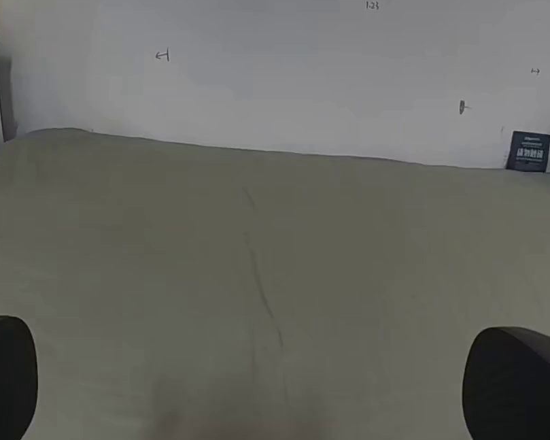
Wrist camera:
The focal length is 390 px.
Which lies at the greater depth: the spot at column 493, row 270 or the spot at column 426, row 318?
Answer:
The spot at column 493, row 270
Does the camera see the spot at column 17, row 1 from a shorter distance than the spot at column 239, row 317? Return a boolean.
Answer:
False
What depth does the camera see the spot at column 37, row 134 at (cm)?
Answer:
Approx. 108.0 cm
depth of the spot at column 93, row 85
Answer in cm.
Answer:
Approx. 115.5 cm
